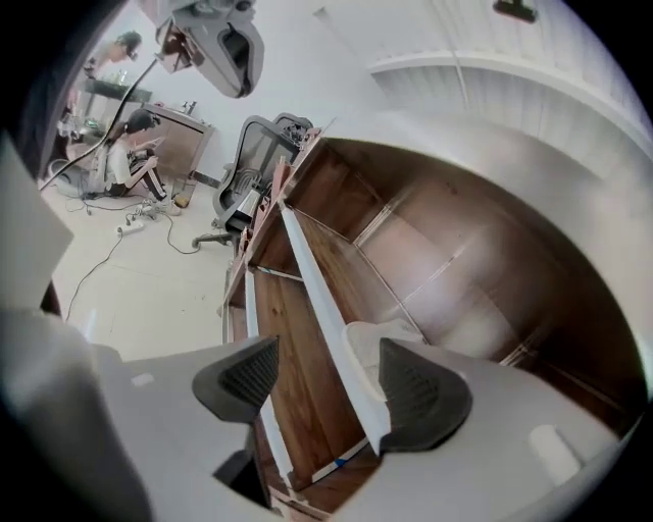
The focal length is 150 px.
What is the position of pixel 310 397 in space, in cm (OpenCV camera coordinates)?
(-4.5, 38.1, 34.5)

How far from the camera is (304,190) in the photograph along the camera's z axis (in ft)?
1.568

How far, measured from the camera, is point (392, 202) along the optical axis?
2.106ft

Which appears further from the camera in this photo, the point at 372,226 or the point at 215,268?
the point at 215,268

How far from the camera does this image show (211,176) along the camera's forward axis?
1.648m

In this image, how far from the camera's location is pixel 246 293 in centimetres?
50.2

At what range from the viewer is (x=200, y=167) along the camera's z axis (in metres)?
1.520

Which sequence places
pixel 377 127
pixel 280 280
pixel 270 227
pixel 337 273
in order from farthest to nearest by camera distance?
pixel 280 280 > pixel 270 227 > pixel 337 273 > pixel 377 127

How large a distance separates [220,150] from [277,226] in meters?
1.993

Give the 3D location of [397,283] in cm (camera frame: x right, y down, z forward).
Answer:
(26.4, 8.7, 54.3)

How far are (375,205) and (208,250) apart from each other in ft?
4.026

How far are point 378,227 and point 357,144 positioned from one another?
1.551 feet

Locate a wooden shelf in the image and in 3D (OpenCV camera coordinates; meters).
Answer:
[290, 347], at (-0.114, 0.270, 0.437)

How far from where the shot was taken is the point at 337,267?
35.9 centimetres

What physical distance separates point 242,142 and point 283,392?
1.102 meters

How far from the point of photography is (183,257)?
0.839 m

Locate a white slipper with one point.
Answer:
[368,345]

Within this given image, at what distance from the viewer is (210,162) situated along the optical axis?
1.531 m

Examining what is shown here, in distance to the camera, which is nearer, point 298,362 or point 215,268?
point 298,362
